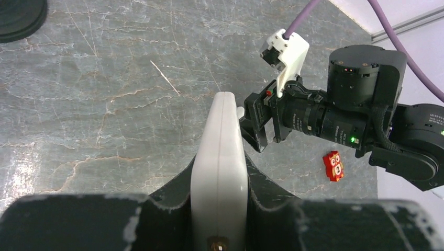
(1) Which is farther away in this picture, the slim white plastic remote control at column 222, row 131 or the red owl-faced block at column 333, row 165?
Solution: My answer is the red owl-faced block.
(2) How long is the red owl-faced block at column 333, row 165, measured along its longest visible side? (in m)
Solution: It comes to about 0.08 meters.
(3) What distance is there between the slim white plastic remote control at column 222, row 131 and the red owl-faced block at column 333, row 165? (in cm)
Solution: About 54 centimeters apart.
